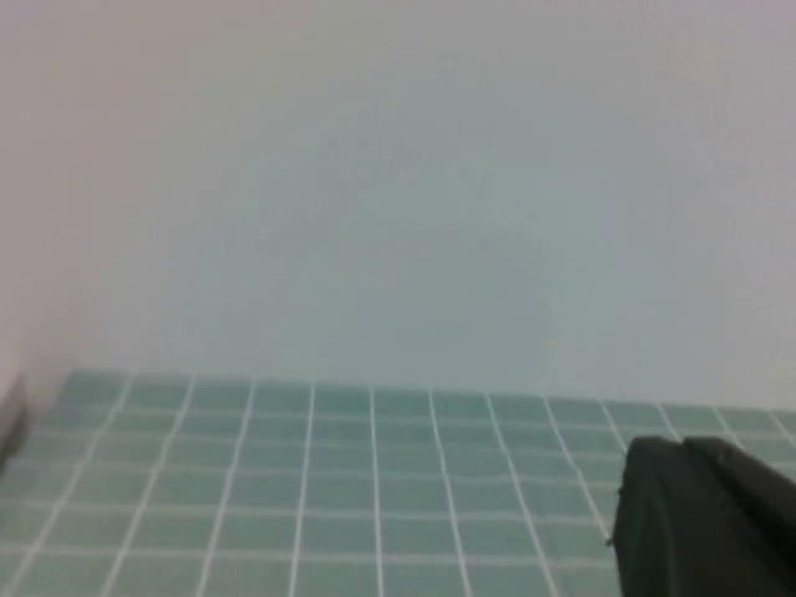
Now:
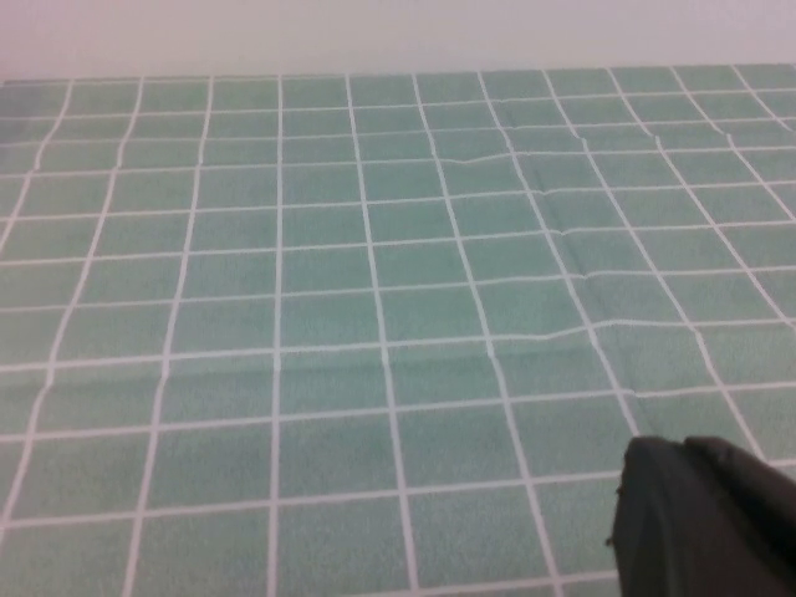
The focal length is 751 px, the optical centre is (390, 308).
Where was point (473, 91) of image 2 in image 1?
[482, 412]
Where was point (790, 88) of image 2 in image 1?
[766, 436]
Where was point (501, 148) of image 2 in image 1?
[506, 472]
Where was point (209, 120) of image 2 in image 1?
[247, 420]
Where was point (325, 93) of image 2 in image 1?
[351, 403]
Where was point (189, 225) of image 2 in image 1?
[218, 528]
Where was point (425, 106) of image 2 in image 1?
[439, 423]
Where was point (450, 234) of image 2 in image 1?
[457, 558]
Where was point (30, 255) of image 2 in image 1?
[71, 548]
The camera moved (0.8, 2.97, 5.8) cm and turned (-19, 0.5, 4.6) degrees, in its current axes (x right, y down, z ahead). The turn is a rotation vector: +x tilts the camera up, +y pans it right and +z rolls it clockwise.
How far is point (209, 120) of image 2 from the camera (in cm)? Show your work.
Match in image 1: (247, 420)
Lens distortion: small
Without the rotation = (247, 420) rotated by (19, -0.5, -4.6) degrees = (239, 180)
Parallax in y = 180 - 120 = 60 px
Pixels from centre = 180 - 308 = -128 px
Depth = (focal length * move down - pixels from centre * move ahead) / parallax = (751 * 2.97 - (-128) * 5.8) / 60 = (2230.47 - (-742.4)) / 60 = 2972.87 / 60 = 49.5 cm
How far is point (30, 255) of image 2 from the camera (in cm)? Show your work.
Match in image 1: (71, 548)
Lens distortion: small
Without the rotation = (71, 548) rotated by (19, -0.5, -4.6) degrees = (90, 315)
Parallax in x = 90 - 30 = 60 px
Pixels from centre = 90 - 390 = -300 px
Depth = (focal length * move right - pixels from centre * move ahead) / parallax = (751 * 0.8 - (-300) * 5.8) / 60 = (600.8 - (-1740)) / 60 = 2340.8 / 60 = 39.0 cm
